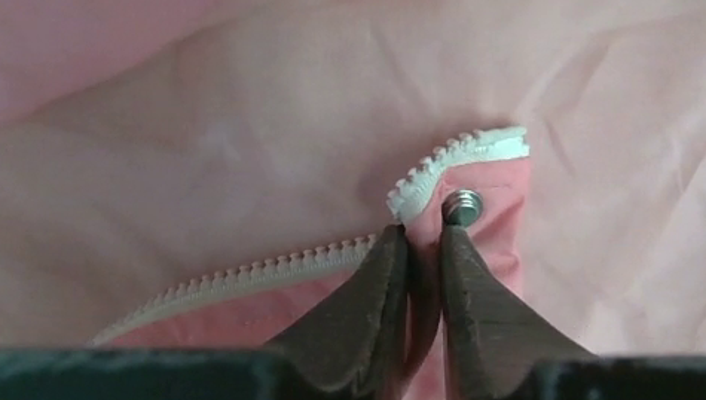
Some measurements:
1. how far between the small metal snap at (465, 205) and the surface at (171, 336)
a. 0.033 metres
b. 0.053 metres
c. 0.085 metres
c.
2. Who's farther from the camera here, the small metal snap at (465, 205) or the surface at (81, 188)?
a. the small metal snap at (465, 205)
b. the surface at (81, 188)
b.
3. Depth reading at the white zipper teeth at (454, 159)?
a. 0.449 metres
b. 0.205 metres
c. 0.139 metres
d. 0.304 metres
c.
